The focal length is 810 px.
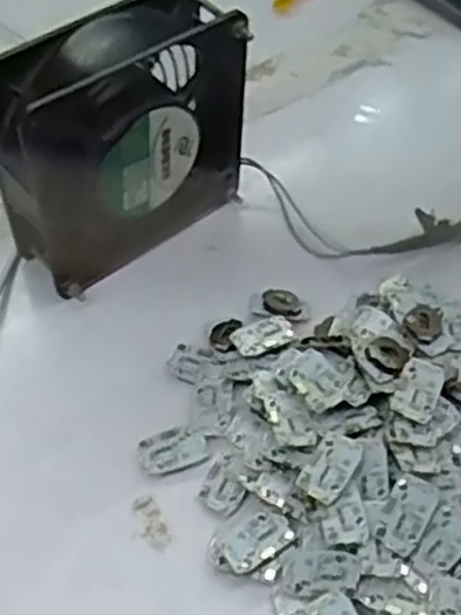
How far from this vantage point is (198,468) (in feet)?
1.168

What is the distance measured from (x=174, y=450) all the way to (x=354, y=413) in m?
0.080

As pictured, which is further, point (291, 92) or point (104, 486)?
point (291, 92)

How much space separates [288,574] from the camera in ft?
1.059

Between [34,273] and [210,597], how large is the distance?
0.188 meters

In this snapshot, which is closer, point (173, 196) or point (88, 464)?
point (88, 464)

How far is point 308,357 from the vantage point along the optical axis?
355 mm

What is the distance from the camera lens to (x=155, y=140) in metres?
0.377

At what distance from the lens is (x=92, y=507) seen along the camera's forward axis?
350 mm

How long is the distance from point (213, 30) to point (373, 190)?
202 millimetres

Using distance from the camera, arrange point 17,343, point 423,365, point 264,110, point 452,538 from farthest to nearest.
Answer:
1. point 264,110
2. point 17,343
3. point 423,365
4. point 452,538

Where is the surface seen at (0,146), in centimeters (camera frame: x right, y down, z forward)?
(-10.0, -7.0, 35.9)

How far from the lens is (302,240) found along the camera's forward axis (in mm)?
439

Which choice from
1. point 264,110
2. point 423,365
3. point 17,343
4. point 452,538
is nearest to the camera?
point 452,538

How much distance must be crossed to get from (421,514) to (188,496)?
9.8cm

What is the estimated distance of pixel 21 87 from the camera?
34.8cm

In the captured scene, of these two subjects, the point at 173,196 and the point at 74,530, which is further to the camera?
the point at 173,196

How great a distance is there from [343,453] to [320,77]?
28.7cm

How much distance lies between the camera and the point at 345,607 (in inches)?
12.32

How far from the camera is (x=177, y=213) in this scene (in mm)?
427

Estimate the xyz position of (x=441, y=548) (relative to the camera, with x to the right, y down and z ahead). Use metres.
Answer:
(0.085, 0.097, 0.325)

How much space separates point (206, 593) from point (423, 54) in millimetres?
385

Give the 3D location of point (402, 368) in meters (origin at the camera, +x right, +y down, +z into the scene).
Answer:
(0.077, 0.027, 0.359)
